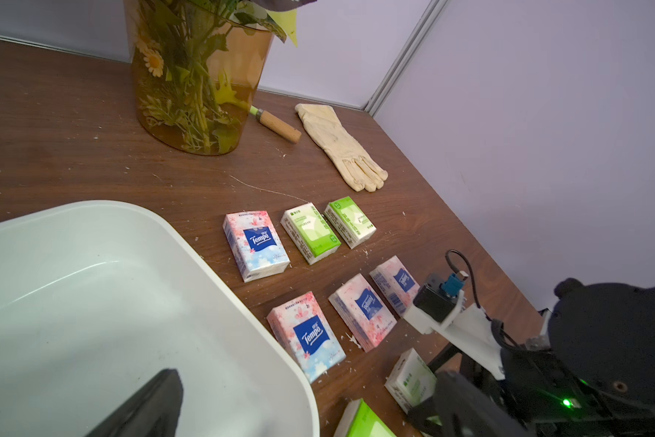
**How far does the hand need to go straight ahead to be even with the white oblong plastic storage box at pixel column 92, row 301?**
9.7 centimeters

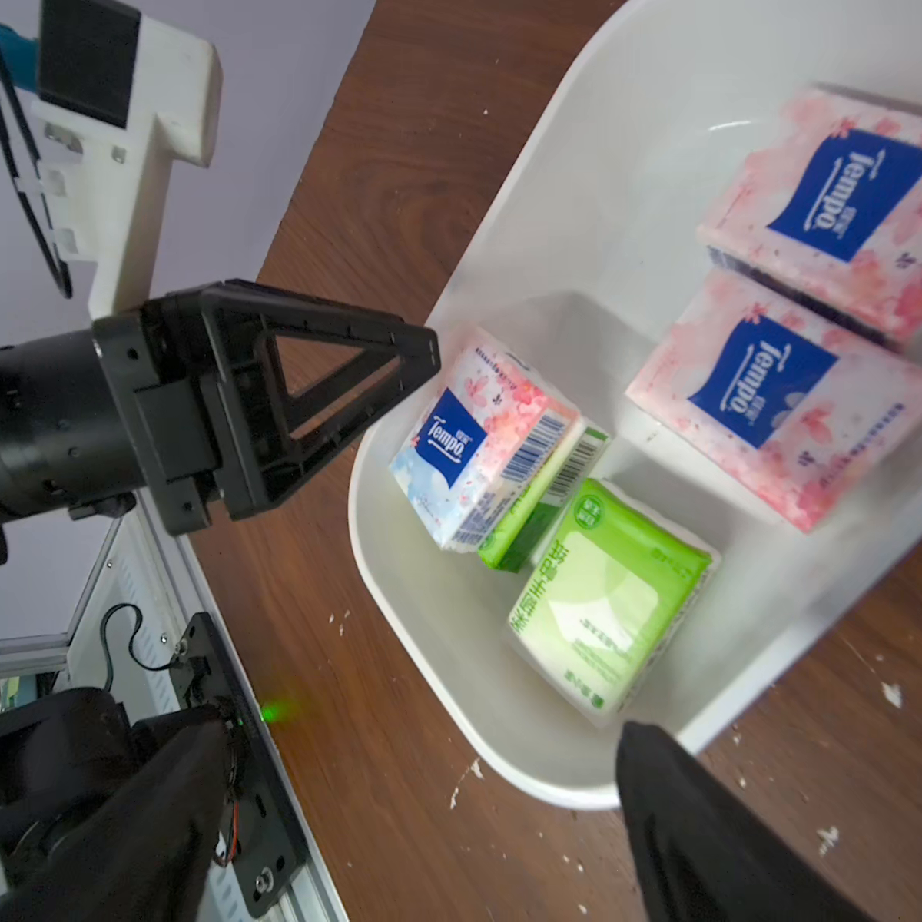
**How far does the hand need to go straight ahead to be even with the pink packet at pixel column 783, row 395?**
9.4 centimeters

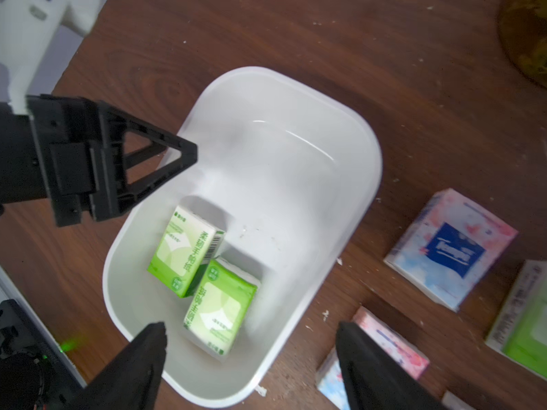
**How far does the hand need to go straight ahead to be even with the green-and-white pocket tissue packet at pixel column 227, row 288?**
10.0 centimeters

